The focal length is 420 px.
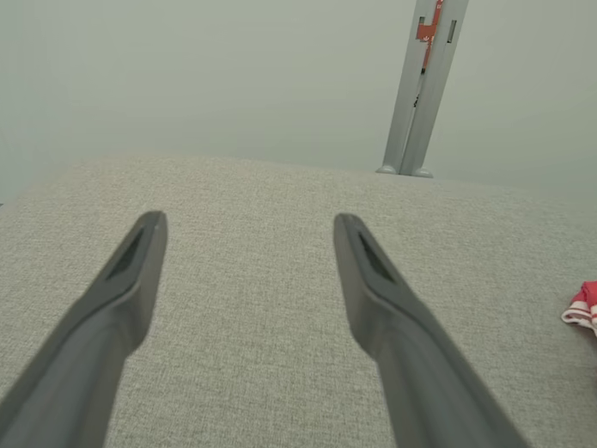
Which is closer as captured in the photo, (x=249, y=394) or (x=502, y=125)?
(x=249, y=394)

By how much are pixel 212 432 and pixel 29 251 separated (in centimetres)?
21.6

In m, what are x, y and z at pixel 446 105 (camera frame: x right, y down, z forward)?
(0.256, -0.208, 0.768)

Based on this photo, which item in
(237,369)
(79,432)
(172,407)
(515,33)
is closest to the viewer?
(79,432)

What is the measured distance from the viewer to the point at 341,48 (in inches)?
28.10

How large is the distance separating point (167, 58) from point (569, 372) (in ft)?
2.30

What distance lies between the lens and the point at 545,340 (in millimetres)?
284

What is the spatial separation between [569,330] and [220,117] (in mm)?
634

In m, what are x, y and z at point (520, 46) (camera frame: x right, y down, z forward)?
(0.356, -0.287, 0.715)

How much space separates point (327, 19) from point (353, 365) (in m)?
0.60

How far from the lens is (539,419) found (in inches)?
9.44

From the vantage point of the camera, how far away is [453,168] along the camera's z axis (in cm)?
83.3

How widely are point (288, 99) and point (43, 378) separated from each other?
2.430 feet

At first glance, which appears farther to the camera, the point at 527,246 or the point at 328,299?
the point at 527,246

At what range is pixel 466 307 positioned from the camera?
302 mm

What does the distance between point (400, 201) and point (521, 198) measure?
136mm

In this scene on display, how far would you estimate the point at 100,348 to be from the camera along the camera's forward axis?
68mm

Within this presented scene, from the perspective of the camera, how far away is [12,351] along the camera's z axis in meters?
0.23

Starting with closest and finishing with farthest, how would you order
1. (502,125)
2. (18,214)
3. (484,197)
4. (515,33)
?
(18,214) < (484,197) < (515,33) < (502,125)

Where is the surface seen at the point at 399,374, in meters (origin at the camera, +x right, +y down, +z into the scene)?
(0.017, 0.025, 0.075)

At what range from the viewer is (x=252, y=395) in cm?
23.0

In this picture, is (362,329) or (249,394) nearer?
(362,329)

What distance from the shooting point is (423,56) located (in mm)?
725
